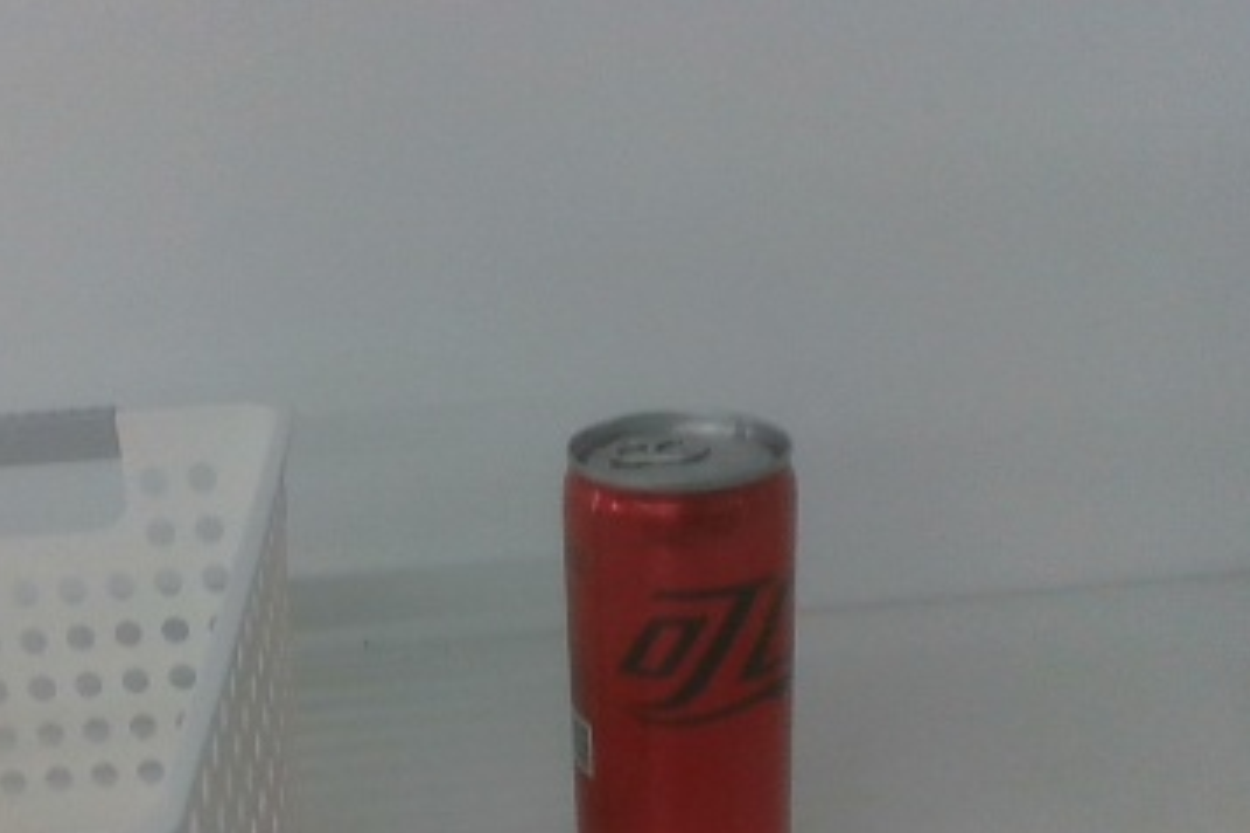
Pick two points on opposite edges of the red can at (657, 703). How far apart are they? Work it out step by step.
Physical size ≈ 5.2 cm
Endpoints: (575, 703), (789, 703)
Size in the image = 789 − 575 = 214 px
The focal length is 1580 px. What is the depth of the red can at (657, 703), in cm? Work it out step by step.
Distance = focal length × physical size / size in the image = 1580 × 5.2 / 214 = 38.4 cm
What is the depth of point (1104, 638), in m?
0.59
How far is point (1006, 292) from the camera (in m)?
0.58
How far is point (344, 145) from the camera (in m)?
0.56
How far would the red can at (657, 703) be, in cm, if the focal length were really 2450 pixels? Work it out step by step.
Distance = focal length × physical size / size in the image = 2450 × 5.2 / 214 = 59.5 cm
